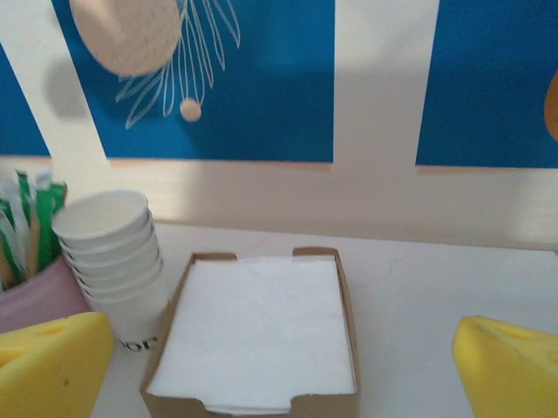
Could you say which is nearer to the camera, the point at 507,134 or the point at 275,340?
the point at 275,340

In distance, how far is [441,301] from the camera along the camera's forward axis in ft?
1.485

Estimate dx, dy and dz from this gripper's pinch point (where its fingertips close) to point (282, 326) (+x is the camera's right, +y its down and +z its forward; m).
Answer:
(0.005, 0.100, 0.293)

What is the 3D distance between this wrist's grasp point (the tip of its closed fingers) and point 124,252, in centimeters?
27.3

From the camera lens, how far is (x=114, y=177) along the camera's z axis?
2.143 ft

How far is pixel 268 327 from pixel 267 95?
0.330 metres

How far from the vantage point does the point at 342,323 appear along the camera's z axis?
0.383 meters

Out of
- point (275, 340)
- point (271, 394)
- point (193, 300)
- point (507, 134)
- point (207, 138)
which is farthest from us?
point (207, 138)

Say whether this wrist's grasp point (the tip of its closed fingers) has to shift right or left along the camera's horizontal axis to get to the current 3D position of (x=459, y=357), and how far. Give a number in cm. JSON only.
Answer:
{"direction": "right", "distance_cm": 4.8}

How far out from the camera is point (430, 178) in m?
0.528

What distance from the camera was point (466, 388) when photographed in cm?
8.9

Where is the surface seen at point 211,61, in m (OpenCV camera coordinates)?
(-0.097, -0.218, 0.502)

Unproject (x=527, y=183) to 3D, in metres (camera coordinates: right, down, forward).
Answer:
(0.370, -0.038, 0.502)

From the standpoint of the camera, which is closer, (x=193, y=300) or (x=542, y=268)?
(x=193, y=300)

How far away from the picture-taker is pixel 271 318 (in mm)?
397

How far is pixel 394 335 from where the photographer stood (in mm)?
413

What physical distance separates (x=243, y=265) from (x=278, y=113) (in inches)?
9.20

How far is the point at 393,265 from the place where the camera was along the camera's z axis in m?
0.521

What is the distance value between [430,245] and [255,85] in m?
0.374

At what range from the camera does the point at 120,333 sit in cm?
38.2

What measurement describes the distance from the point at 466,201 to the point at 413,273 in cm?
14.9

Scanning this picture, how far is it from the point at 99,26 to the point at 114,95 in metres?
0.101

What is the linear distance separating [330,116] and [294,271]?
0.234m

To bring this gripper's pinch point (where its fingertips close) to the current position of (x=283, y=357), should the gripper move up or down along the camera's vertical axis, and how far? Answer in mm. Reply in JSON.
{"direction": "down", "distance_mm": 120}

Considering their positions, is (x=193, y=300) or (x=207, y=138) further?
(x=207, y=138)

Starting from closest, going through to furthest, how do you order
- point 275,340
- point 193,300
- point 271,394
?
point 271,394
point 275,340
point 193,300

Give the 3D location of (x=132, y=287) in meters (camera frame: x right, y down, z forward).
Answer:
(-0.148, 0.080, 0.347)
